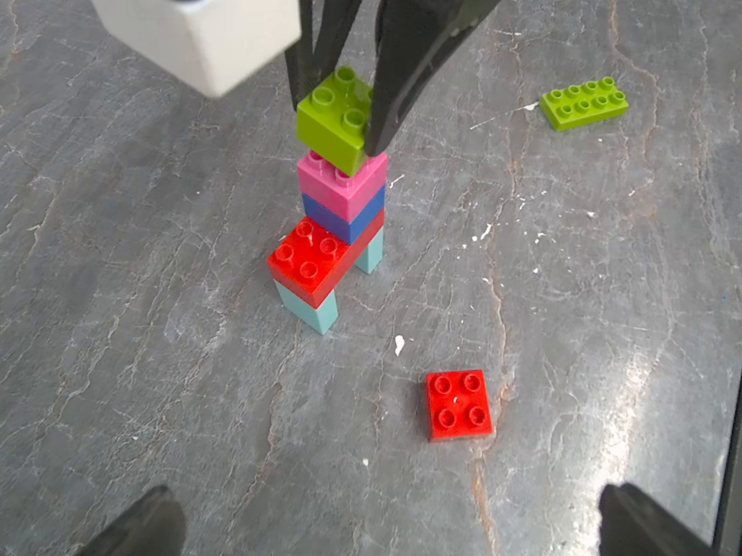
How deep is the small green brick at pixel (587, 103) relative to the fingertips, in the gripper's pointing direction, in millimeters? around 303 millimeters
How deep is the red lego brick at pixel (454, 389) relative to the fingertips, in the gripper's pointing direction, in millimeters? around 123 millimeters
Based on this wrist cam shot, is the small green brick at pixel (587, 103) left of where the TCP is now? no
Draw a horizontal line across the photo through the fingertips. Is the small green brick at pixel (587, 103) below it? no
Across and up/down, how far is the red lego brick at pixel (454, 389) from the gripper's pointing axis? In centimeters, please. 3.5 centimeters right, 8.5 centimeters down
